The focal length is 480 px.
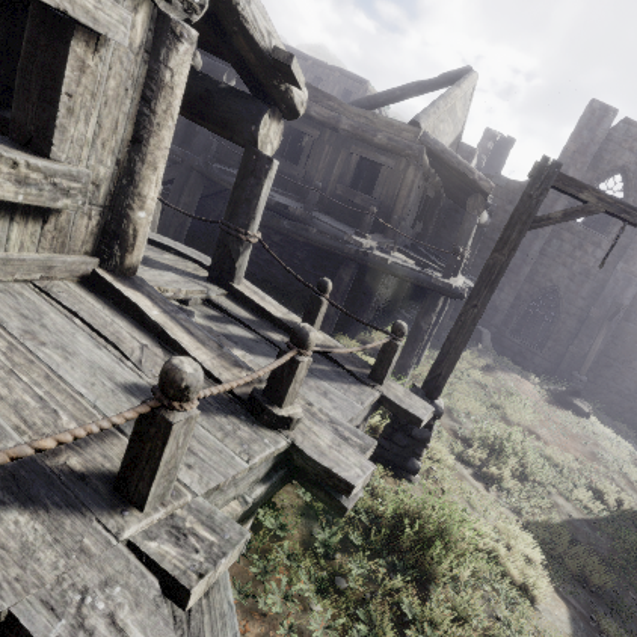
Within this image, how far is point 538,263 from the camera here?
2213cm

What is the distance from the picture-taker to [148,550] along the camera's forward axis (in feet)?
7.21

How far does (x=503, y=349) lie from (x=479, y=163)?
41.9 ft

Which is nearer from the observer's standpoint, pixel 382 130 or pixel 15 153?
pixel 15 153

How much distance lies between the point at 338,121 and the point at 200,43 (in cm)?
814

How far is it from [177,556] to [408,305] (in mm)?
19813

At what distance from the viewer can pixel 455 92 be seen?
14.8m

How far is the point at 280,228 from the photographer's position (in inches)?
473

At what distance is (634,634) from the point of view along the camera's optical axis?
21.6 feet

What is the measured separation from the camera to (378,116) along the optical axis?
13455 mm

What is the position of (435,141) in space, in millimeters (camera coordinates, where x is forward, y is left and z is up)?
(13000, -3230, 4783)

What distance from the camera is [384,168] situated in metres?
13.4

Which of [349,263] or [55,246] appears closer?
[55,246]

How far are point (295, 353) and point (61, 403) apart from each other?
1477mm

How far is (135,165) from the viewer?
166 inches

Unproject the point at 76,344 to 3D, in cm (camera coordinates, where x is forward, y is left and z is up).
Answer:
(348, 162, -19)

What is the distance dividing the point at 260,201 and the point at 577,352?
20.5 meters

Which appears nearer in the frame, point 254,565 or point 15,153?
point 15,153

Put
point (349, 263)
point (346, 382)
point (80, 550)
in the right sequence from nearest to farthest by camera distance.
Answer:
point (80, 550) < point (346, 382) < point (349, 263)

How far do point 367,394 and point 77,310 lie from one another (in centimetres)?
298

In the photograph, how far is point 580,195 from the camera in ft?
19.7

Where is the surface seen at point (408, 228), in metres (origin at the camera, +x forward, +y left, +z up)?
(15.83, -3.04, 2.95)

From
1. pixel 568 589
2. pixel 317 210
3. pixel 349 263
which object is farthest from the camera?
pixel 317 210
